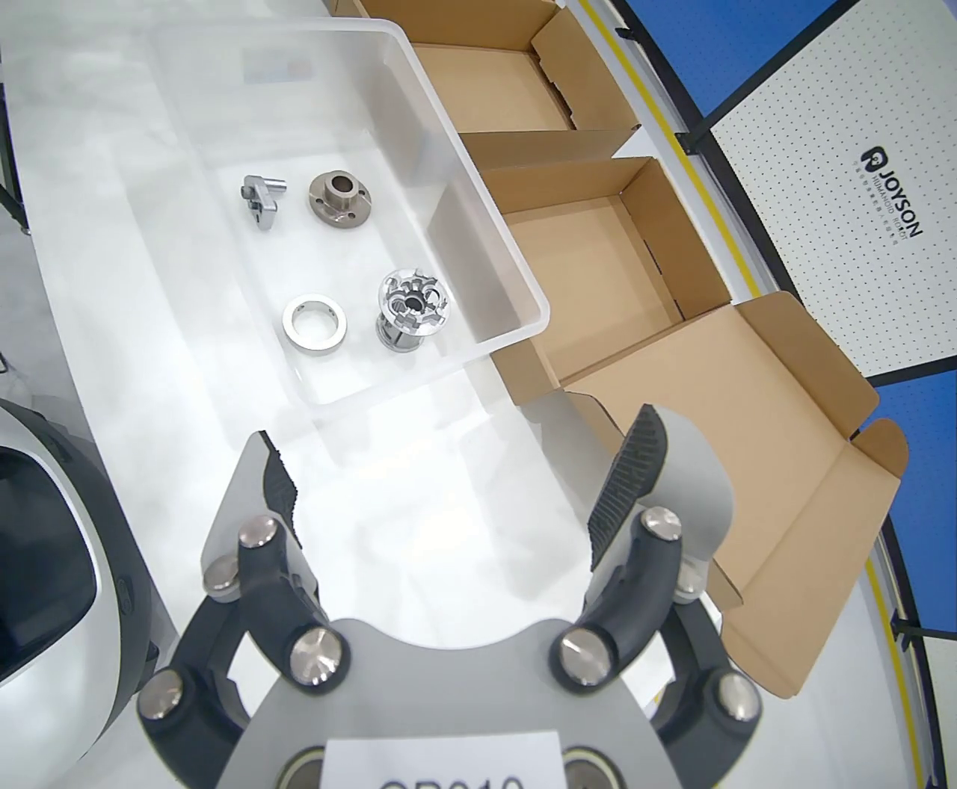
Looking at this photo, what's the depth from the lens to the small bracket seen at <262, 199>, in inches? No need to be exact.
Roughly 11 inches
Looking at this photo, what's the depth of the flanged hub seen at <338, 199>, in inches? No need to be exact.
Roughly 12 inches
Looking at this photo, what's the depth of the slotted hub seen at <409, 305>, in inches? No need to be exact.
Roughly 11 inches
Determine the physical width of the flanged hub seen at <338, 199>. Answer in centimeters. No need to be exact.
Roughly 6 centimeters
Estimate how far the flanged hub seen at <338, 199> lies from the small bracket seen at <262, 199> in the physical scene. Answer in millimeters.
Roughly 60 millimeters
